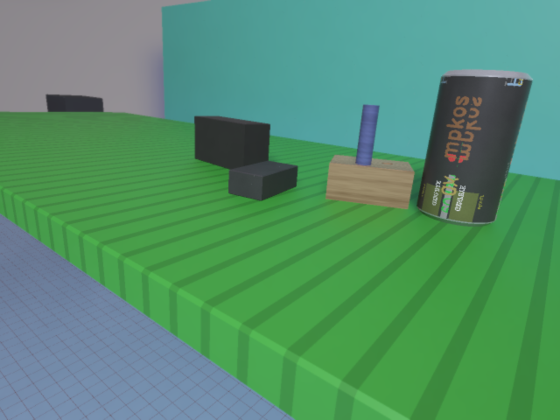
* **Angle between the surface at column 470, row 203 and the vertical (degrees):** 0°
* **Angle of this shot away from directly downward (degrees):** 72°
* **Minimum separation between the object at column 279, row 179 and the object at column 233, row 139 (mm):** 42 mm
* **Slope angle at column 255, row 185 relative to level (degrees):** 90°
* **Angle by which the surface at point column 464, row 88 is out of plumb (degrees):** 0°
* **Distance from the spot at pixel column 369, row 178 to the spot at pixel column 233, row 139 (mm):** 182 mm
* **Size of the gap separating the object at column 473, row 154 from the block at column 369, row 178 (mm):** 7 mm
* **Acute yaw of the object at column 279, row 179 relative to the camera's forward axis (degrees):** 28°
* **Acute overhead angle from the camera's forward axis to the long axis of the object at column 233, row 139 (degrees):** 46°
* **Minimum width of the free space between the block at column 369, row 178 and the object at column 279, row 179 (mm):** 35 mm
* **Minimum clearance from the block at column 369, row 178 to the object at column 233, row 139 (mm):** 96 mm
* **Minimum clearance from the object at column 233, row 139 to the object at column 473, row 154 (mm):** 194 mm
